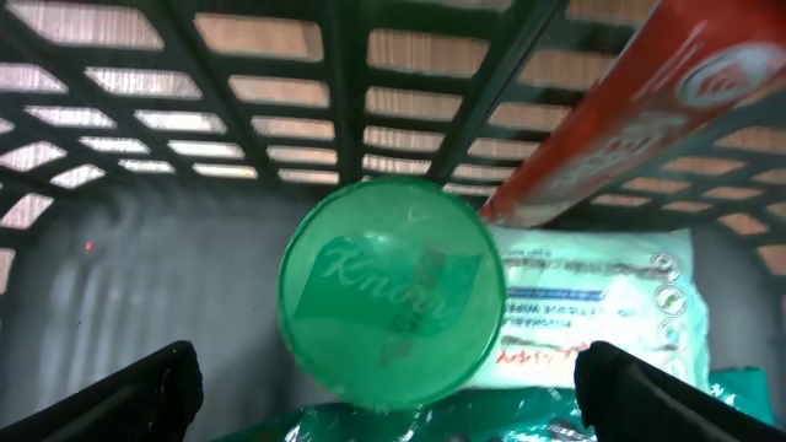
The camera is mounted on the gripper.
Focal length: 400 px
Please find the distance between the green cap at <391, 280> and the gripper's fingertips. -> 0.024 m
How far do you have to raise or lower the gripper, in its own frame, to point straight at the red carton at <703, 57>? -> Up by 0.068 m
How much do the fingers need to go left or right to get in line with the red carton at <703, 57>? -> Right by 0.054 m
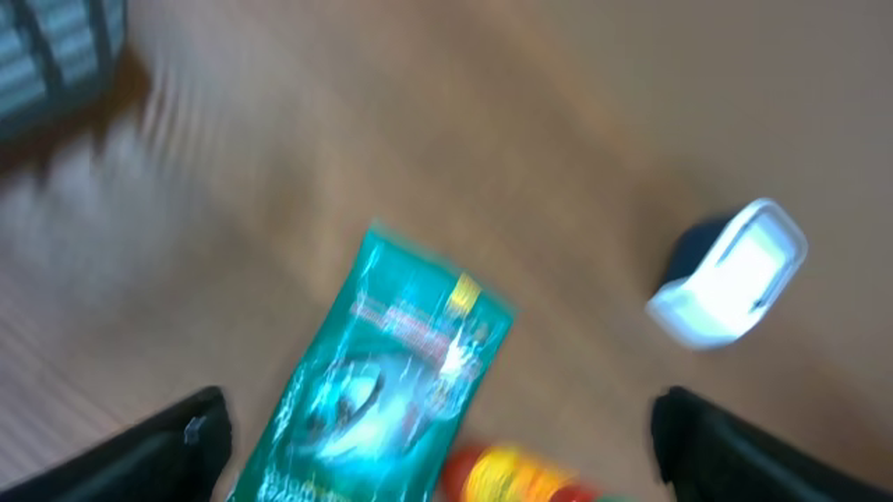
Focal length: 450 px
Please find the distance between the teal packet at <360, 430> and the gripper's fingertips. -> 0.235 m
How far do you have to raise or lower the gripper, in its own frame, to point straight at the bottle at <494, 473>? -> Down by 0.186 m
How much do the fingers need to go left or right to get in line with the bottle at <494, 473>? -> Right by 0.031 m
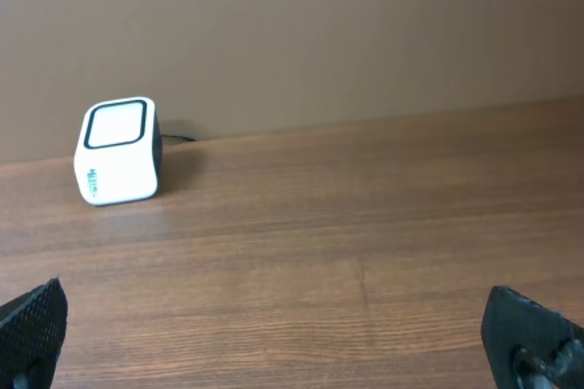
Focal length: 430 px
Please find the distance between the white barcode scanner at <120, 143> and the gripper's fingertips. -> 0.438 m
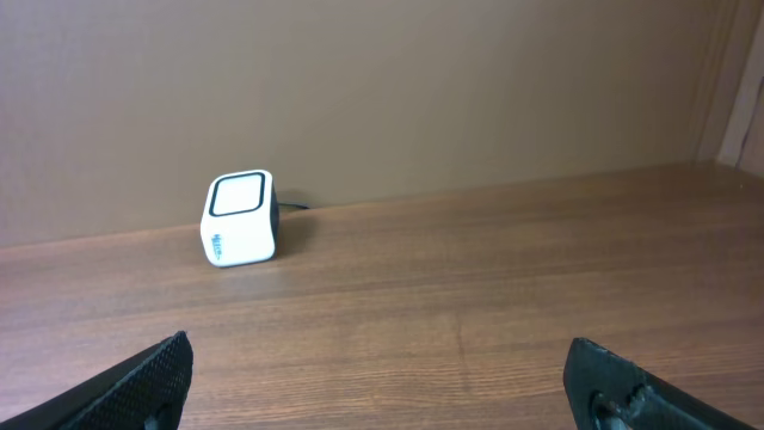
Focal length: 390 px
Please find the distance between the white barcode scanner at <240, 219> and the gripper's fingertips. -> 0.429 m
